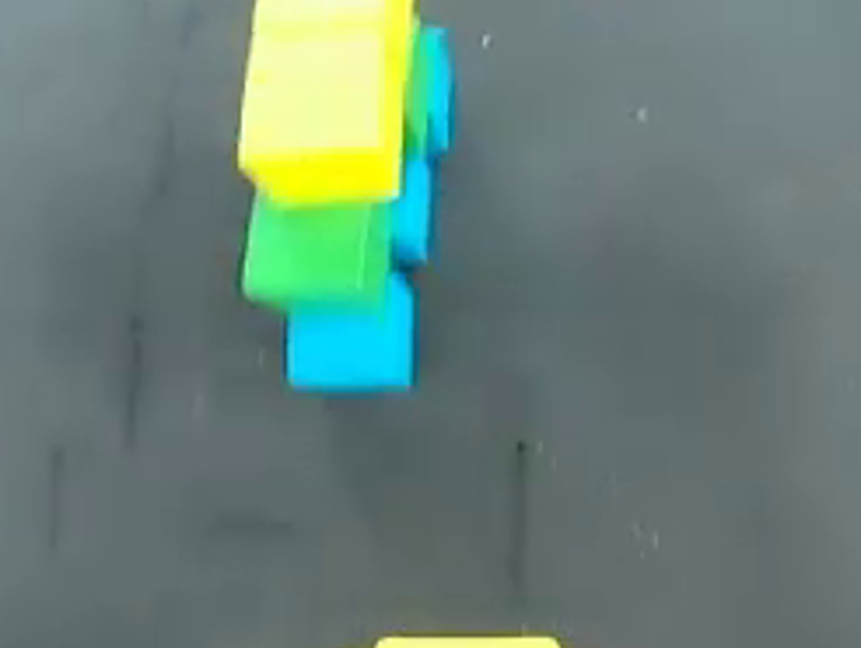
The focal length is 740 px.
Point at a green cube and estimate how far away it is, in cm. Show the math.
Location: (313, 257)
Edges: (247, 252), (387, 260)
Span in pixels = √((387 − 247)² + (260 − 252)²) = 140 px
Physical span ≈ 3.4 cm
Distance = focal length × physical span ÷ span in pixels = 740 × 3.4 ÷ 140 = 18.0 cm
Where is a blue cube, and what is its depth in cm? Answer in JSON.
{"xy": [344, 352], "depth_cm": 19.6}
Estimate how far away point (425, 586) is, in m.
0.22
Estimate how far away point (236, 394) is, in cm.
23.0
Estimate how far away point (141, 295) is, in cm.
23.7
